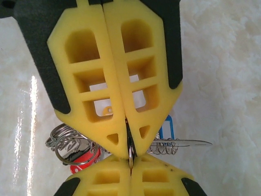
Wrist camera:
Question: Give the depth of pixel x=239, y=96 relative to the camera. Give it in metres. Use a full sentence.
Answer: From the viewpoint of this photo, pixel x=239, y=96 is 0.29 m away.

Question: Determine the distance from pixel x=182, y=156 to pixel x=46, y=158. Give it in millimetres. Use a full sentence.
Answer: The actual distance between pixel x=182, y=156 and pixel x=46, y=158 is close to 194 mm.

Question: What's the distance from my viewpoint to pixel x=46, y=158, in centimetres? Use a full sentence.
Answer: From where the picture was taken, pixel x=46, y=158 is about 21 cm away.

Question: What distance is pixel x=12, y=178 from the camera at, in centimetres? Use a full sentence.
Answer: Looking through the camera, pixel x=12, y=178 is about 20 cm away.

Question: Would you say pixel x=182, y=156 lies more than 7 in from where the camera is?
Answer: yes

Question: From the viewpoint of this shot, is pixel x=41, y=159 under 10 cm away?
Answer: no

